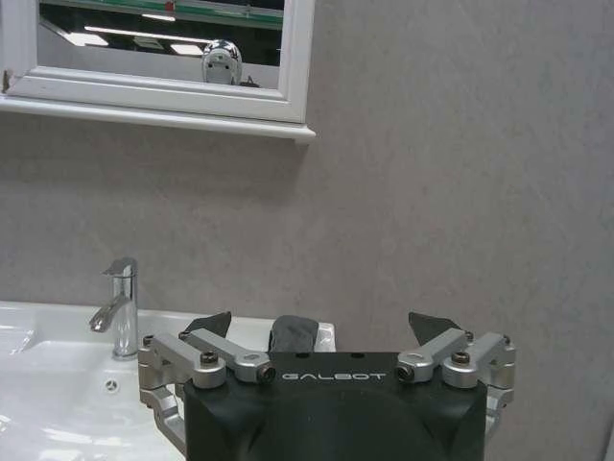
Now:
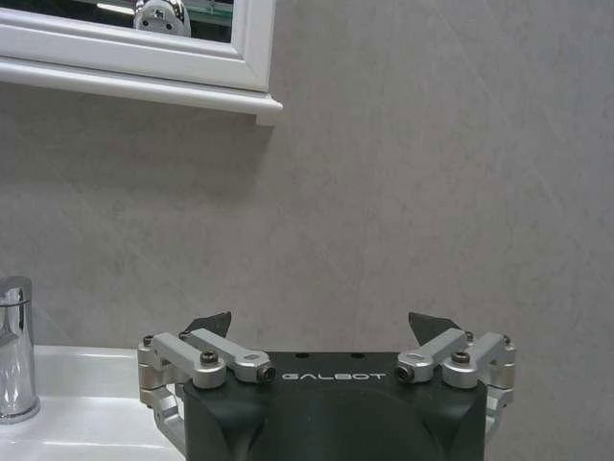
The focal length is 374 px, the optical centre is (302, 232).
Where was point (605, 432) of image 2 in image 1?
[593, 397]
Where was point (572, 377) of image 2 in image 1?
[561, 349]
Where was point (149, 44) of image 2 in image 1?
[216, 93]
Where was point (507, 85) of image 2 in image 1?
[500, 105]
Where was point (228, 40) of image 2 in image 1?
[276, 85]
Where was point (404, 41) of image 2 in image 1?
[412, 74]
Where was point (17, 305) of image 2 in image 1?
[129, 278]
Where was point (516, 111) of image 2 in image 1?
[508, 126]
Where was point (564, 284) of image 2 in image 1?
[553, 270]
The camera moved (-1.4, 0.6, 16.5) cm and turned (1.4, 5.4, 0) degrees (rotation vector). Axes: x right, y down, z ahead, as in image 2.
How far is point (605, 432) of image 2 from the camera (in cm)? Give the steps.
Same point in image 1: (593, 397)
Lens distortion: small
With the camera's turn undone = (593, 397) rotated by (-1.4, -5.4, 0) degrees = (543, 397)
Shift in x = 543 - 605 = -62 px
Pixels from centre = 543 - 302 = 241 px
Depth = (focal length * move right - pixels from centre * move ahead) / shift = (374 * (-1.4) - 241 * 16.5) / (-62) = (-523.6 - 3976.5) / (-62) = -4500.1 / (-62) = 72.6 cm
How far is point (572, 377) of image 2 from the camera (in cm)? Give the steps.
Same point in image 1: (561, 349)
Lens distortion: small
With the camera's turn undone = (561, 349) rotated by (-1.4, -5.4, 0) degrees = (514, 352)
Shift in x = 514 - 572 = -58 px
Pixels from centre = 514 - 302 = 212 px
Depth = (focal length * move right - pixels from centre * move ahead) / shift = (374 * (-1.4) - 212 * 16.5) / (-58) = (-523.6 - 3498) / (-58) = -4021.6 / (-58) = 69.3 cm
